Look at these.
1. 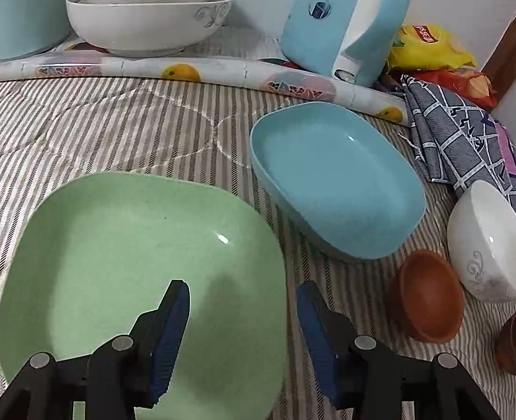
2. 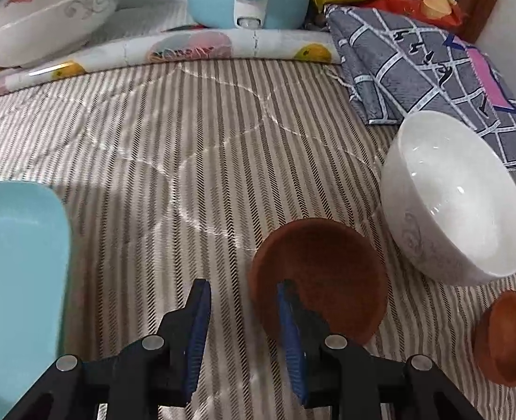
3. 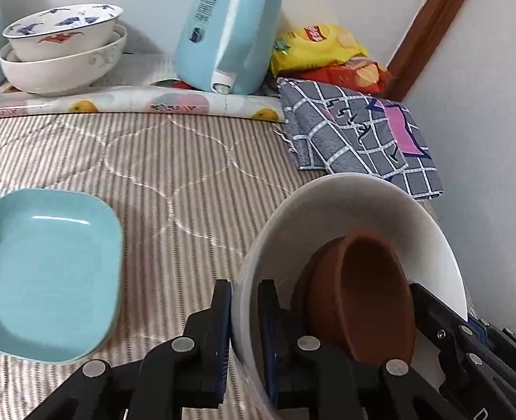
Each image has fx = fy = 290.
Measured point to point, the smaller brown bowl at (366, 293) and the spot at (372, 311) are 1 centimetre apart.
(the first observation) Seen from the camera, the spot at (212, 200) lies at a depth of 16 centimetres.
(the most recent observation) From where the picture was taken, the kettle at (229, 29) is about 29 centimetres away.
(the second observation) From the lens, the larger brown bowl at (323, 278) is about 15 centimetres away.
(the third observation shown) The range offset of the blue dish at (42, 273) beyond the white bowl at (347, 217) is 5 centimetres.
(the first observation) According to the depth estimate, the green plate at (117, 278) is 14 centimetres from the camera.
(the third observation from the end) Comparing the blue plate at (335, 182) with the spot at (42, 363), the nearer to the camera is the spot at (42, 363).
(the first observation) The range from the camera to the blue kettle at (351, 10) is 25 centimetres.
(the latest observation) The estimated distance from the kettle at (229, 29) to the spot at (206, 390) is 34 centimetres.
